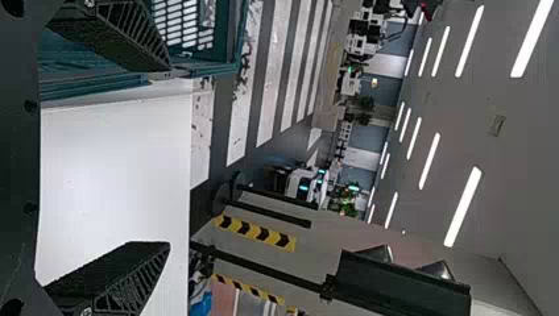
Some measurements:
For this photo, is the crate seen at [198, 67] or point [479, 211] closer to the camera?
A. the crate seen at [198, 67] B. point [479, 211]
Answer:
A. the crate seen at [198, 67]
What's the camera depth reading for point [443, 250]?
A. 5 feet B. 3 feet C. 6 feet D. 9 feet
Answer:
D. 9 feet
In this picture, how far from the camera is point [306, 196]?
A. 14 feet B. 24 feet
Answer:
A. 14 feet
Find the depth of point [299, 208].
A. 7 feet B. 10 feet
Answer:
B. 10 feet
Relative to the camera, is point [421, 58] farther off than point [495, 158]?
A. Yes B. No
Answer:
A. Yes
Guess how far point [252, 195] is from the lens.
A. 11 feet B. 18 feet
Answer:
A. 11 feet
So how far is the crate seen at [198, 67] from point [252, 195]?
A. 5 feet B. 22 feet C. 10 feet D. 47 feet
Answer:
C. 10 feet
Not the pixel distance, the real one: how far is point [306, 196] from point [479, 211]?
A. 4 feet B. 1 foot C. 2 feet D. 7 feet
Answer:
D. 7 feet
